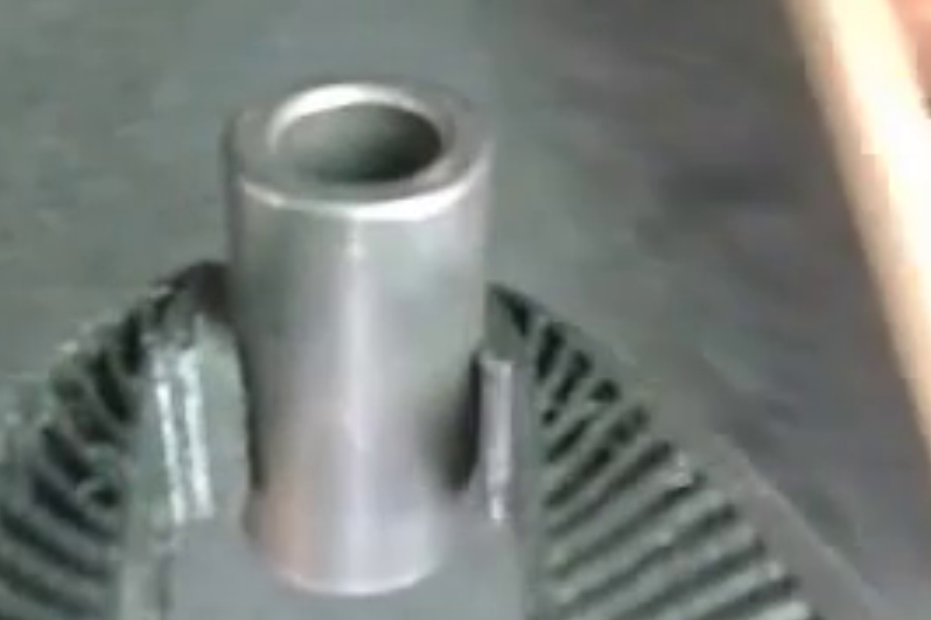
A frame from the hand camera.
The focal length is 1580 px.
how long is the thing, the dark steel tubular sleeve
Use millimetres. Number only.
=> 42
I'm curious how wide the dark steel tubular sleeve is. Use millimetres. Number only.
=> 19
